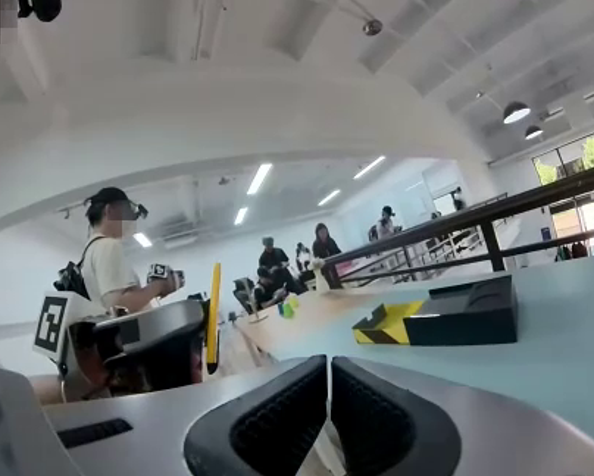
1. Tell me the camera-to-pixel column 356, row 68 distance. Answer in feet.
9.5 feet
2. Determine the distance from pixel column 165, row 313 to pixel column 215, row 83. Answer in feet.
8.1 feet
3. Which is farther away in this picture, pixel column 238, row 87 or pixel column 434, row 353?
pixel column 238, row 87
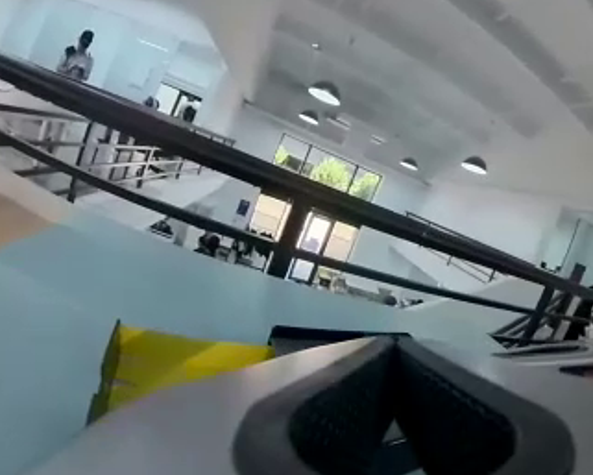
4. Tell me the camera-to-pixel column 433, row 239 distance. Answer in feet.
2.9 feet
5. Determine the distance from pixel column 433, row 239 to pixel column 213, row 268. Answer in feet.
2.3 feet
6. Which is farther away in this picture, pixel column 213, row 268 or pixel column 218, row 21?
pixel column 218, row 21
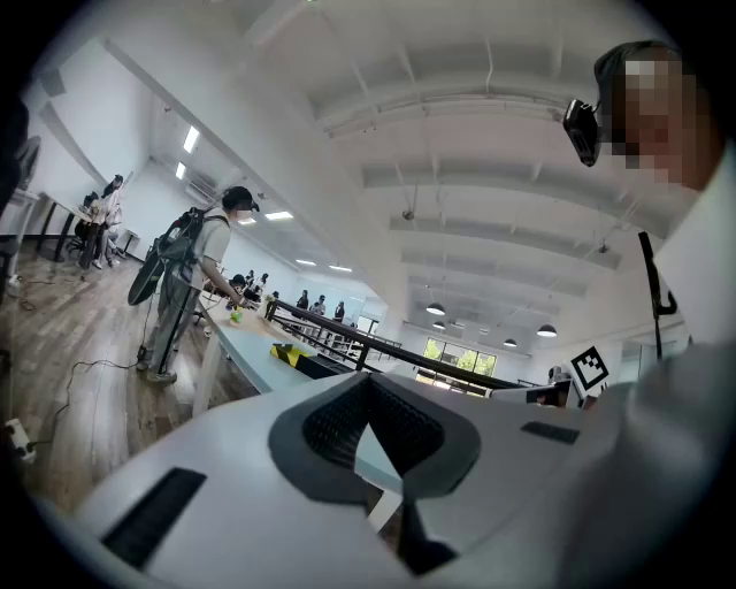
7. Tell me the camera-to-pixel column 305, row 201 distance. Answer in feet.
6.6 feet
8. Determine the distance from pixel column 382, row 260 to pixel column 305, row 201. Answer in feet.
8.1 feet
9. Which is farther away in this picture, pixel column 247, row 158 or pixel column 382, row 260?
pixel column 382, row 260
